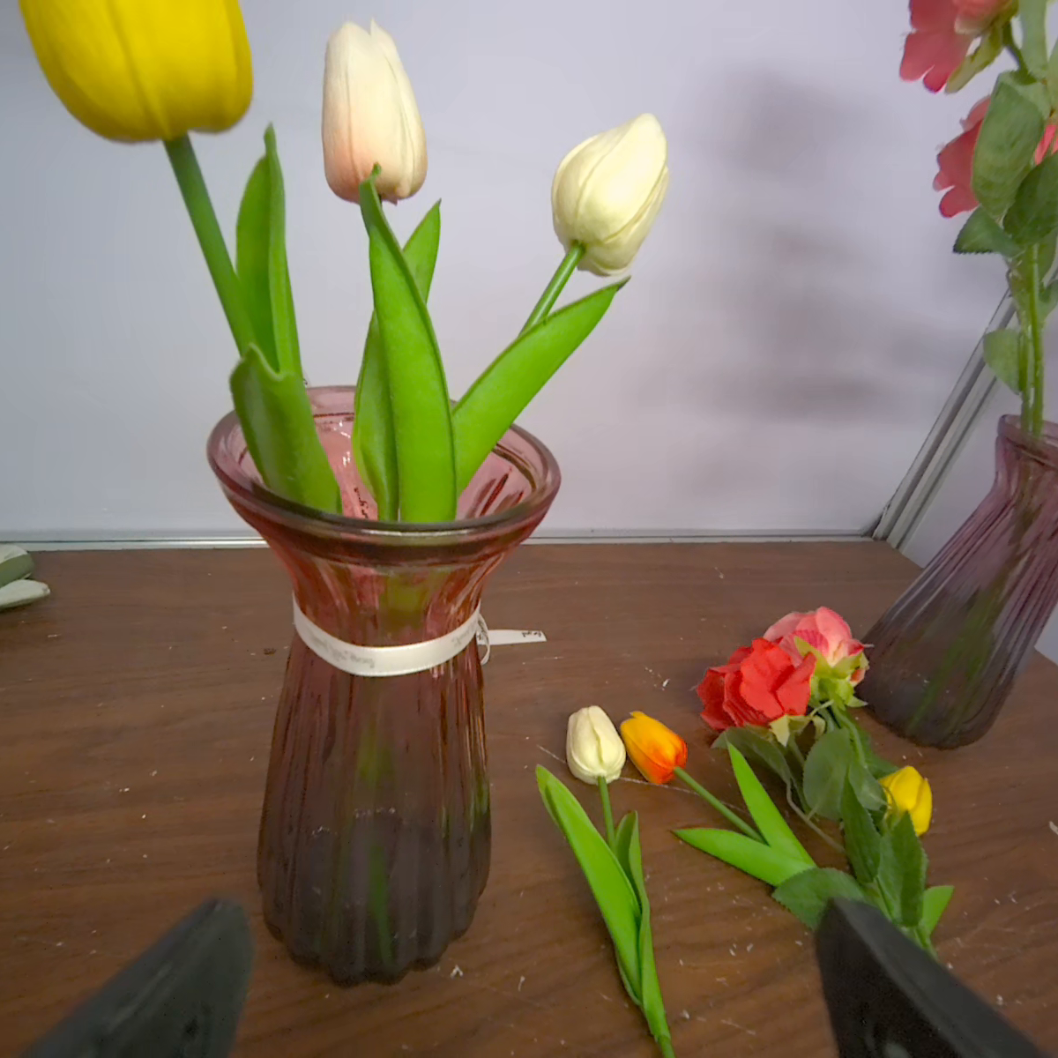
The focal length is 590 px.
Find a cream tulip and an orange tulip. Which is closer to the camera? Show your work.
Cream tulip: at (369, 115), depth ≈ 18.2 cm
Orange tulip: at (658, 751), depth ≈ 36.9 cm
Comparison: 18.2 < 36.9
Closer: cream tulip
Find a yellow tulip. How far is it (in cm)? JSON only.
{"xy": [146, 63], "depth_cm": 9.6}
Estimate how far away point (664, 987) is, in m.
0.283
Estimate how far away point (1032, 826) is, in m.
0.419
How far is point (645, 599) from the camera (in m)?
0.550
